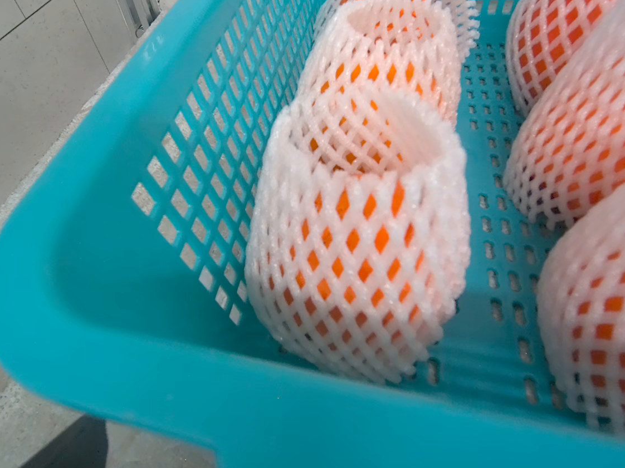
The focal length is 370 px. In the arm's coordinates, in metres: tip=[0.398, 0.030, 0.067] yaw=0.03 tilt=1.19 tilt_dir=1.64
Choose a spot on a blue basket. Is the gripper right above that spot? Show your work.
Blue basket: pixel (498, 452)
Where the gripper would land: (284, 426)
Offset right in the image ≈ 0.031 m
Offset up in the image ≈ -0.016 m
Image right, in the arm's axes = (cos(yaw), sin(yaw)) = (cos(0.03), sin(0.03)) = (1.000, 0.030)
Image up, in the arm's axes = (-sin(yaw), cos(yaw)) = (-0.030, 1.000)
Move = offset right × image right + offset up × image up = 0.031 × (1.000, 0.030) + (-0.016) × (-0.030, 1.000) = (0.031, -0.015) m
New position = tip + move = (0.398, 0.030) + (0.031, -0.015) = (0.429, 0.015) m
Length of the move = √(0.031² + (-0.015)²) = 0.034 m
Lined up (within 0.02 m)? 0.034 ≥ 0.02, so no
